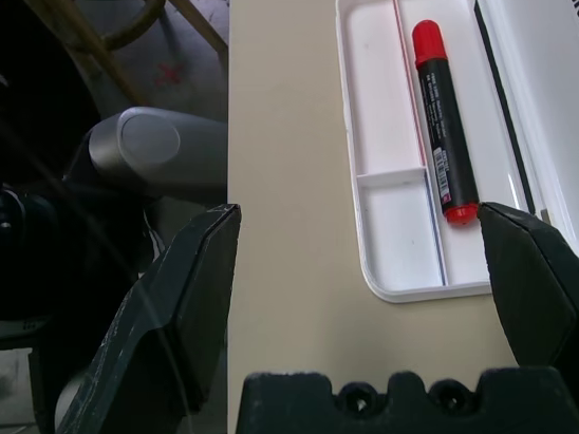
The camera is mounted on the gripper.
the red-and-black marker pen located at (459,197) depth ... 200 millimetres
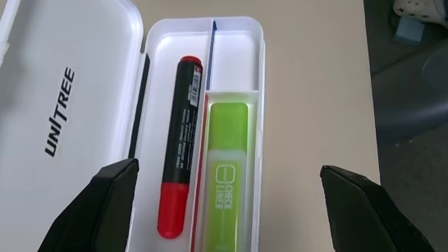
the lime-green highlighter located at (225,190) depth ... 196 millimetres
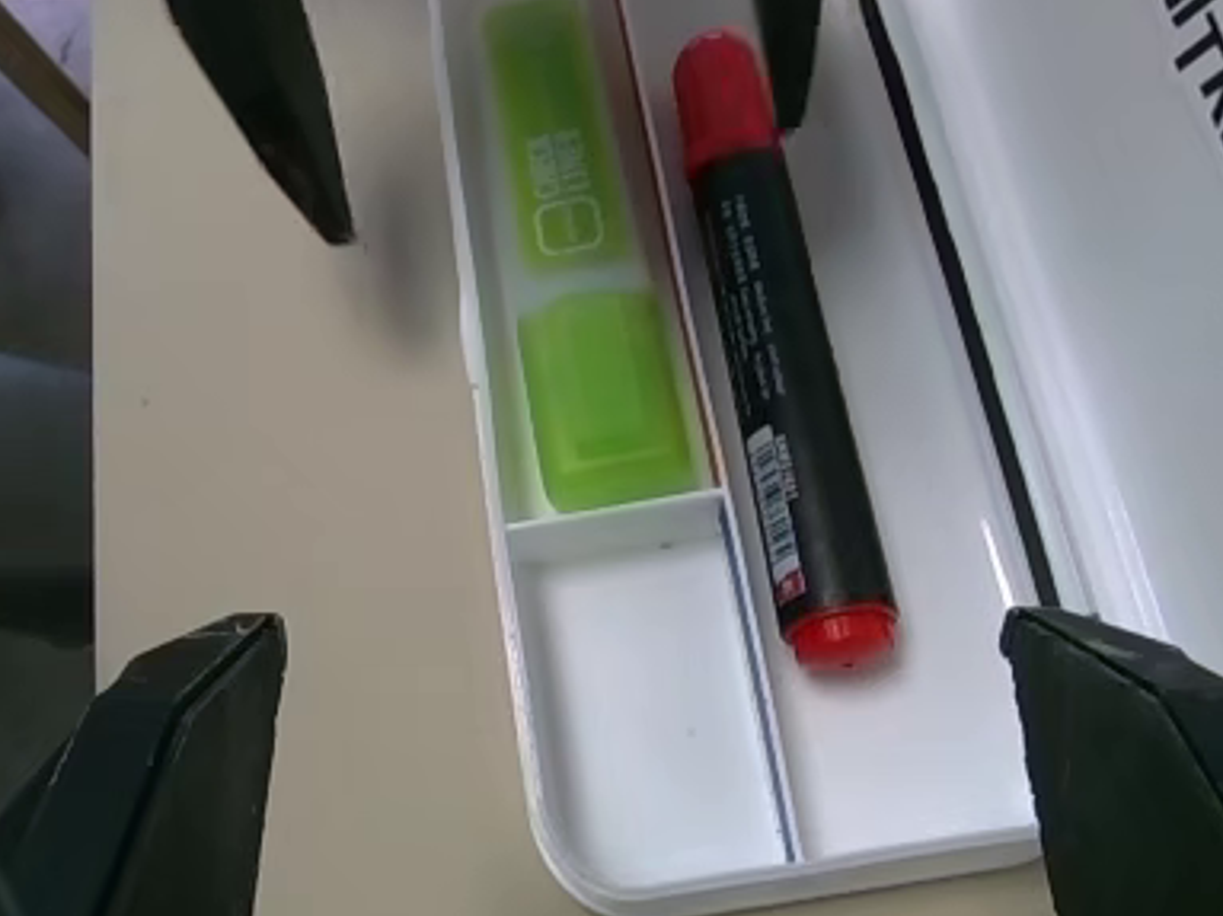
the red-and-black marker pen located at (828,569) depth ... 193 millimetres
